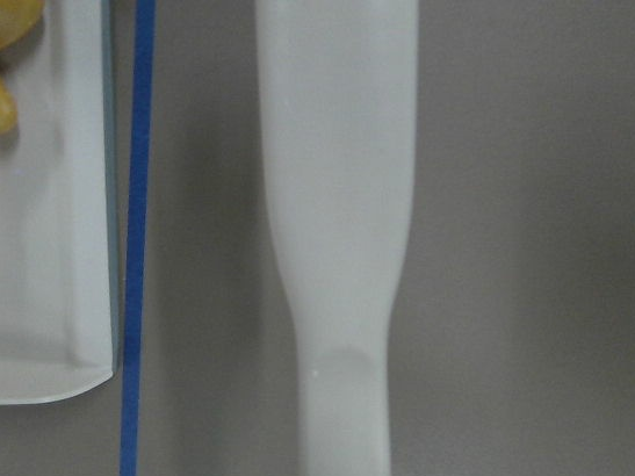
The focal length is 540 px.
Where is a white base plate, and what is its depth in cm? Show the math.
Location: (21, 278)
Opposite edges: (20, 41), (20, 403)
Span in the image = 403 - 41 = 362 px
Actual span ~ 19.7 cm
Depth = focal length * actual span / span in the image = 540 * 19.7 / 362 = 29.4 cm
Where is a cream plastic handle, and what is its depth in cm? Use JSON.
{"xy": [338, 58], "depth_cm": 12.3}
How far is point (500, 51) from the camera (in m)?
0.28
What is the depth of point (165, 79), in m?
0.28
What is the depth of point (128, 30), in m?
0.28
